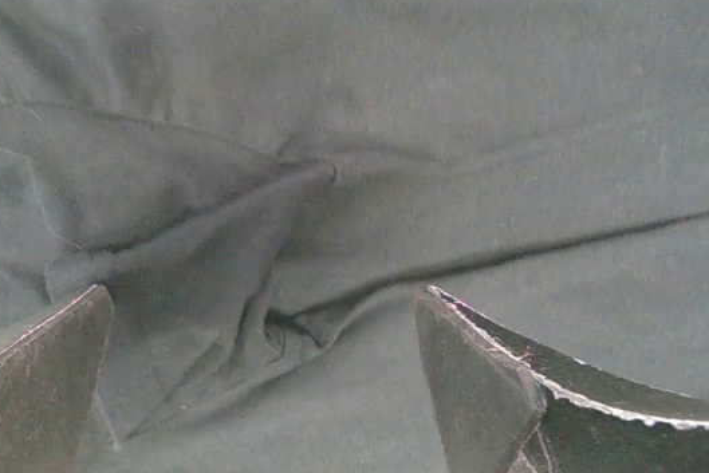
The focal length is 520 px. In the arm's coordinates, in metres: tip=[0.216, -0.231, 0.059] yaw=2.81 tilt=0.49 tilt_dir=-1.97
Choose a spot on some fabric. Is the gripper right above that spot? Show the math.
Fabric: pixel (263, 109)
Going straight down, the gripper lands at: (260, 232)
Gap right in the image ≈ 0.001 m
Gap up in the image ≈ 0.045 m
Image right, in the arm's axes = (cos(yaw), sin(yaw)) = (cos(2.81), sin(2.81)) = (-0.946, 0.326)
Image up, in the arm's axes = (-sin(yaw), cos(yaw)) = (-0.326, -0.946)
Move = gap right × image right + gap up × image up = 0.001 × (-0.946, 0.326) + 0.045 × (-0.326, -0.946) = (-0.016, -0.042) m
New position = tip + move = (0.216, -0.231) + (-0.016, -0.042) = (0.200, -0.273) m
Length of the move = √((-0.016)² + (-0.042)²) = 0.045 m
Lined up (within 0.02 m)? 0.045 ≥ 0.02, so no
